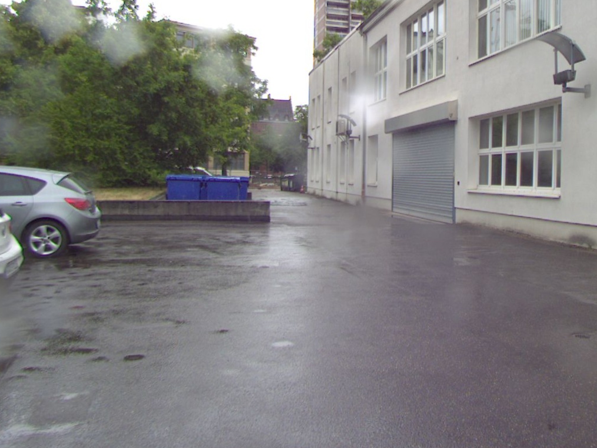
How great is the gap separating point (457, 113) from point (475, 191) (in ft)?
8.56

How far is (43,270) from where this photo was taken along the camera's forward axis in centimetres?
1022

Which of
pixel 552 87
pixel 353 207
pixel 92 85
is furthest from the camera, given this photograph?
pixel 353 207

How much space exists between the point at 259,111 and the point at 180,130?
28687mm

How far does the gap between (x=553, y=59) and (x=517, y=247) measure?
170 inches

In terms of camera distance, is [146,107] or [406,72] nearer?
[406,72]

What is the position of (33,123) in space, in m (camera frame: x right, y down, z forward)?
(-10.05, -3.75, 23.35)

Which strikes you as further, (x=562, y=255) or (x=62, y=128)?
(x=62, y=128)

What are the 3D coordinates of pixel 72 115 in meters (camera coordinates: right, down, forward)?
(-8.59, -4.05, 23.11)

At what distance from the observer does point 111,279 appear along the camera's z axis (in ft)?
27.8

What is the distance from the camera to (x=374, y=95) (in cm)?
2772

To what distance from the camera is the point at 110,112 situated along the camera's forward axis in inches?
918

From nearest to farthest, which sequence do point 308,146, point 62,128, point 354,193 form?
point 62,128 < point 354,193 < point 308,146

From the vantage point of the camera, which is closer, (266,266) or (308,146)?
(266,266)

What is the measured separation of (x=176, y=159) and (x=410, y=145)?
11.1 m

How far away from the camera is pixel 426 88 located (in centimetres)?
2015

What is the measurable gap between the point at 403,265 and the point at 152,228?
7824 mm

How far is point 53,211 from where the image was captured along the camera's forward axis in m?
10.3

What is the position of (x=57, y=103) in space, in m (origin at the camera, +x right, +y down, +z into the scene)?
(-9.28, -4.52, 23.50)

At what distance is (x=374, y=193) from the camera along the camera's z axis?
27.0 metres

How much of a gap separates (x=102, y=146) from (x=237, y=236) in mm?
11357

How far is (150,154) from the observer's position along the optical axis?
24434 mm

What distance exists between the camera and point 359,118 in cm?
2886
